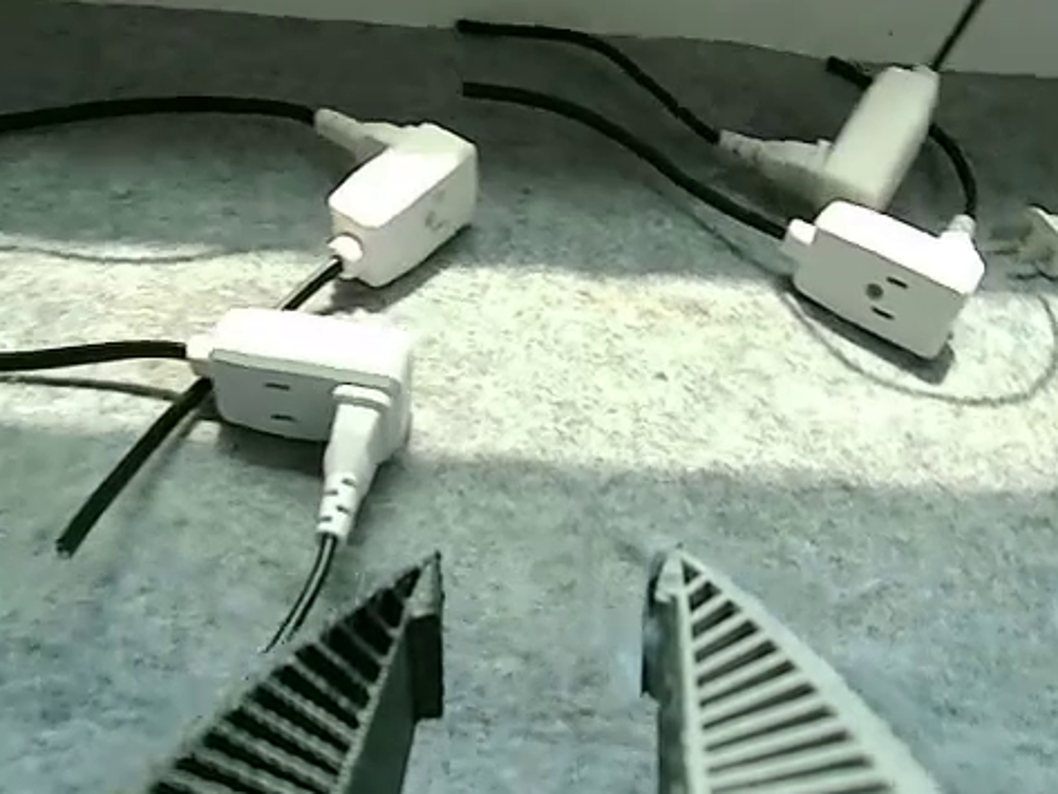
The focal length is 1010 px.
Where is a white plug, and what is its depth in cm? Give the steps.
Location: (893, 278)
Endpoints: (812, 221), (968, 299)
Apparent size = sqrt((968 - 812)**2 + (299 - 221)**2) = 174 px
Actual size ~ 5.1 cm
Depth = focal length * actual size / apparent size = 1010 * 5.1 / 174 = 29.6 cm
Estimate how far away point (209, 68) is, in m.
0.370
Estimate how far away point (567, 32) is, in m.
0.412
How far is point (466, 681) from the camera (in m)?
0.230
